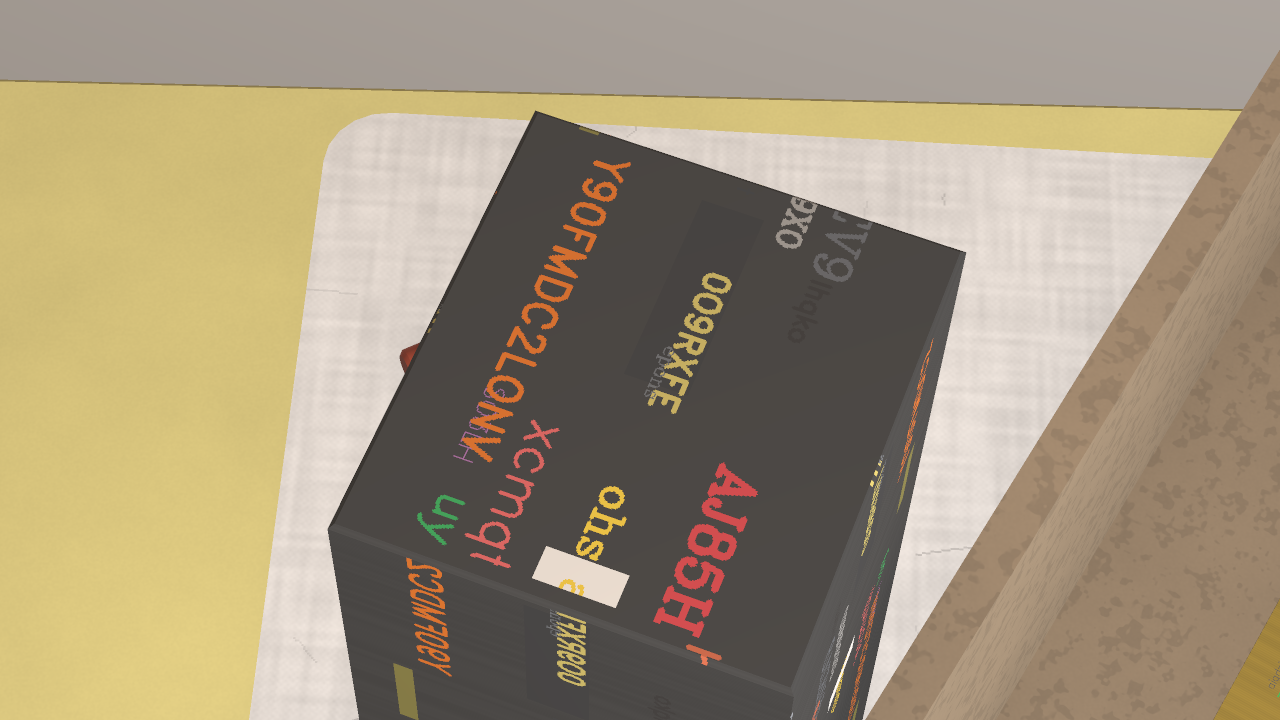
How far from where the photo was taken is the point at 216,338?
2.148 feet

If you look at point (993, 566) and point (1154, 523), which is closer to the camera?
point (993, 566)

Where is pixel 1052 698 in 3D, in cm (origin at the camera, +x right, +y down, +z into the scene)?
(8.9, 7.3, 60.9)

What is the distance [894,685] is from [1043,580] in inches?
3.08

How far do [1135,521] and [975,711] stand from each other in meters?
0.094

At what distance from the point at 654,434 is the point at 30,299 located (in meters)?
0.291

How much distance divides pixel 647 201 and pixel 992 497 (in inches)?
9.08

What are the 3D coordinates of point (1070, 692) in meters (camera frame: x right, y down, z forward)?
(0.093, 0.072, 0.610)

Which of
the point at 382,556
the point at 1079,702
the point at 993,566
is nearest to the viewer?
the point at 382,556

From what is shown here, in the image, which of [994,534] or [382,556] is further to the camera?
[994,534]

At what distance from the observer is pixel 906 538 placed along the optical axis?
0.632 meters

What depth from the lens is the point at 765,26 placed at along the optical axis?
1.040 meters

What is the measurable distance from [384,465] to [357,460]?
0.237 m

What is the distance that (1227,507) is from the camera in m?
0.634

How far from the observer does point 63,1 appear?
3.390 ft

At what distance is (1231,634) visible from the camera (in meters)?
0.618

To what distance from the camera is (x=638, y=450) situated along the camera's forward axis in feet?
1.331

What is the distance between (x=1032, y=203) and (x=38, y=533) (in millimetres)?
246

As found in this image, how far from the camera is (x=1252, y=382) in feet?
2.134

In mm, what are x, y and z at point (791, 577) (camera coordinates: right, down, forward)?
(21, 31, 396)

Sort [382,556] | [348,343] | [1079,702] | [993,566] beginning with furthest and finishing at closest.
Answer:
[348,343]
[1079,702]
[993,566]
[382,556]

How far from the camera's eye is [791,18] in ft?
3.398
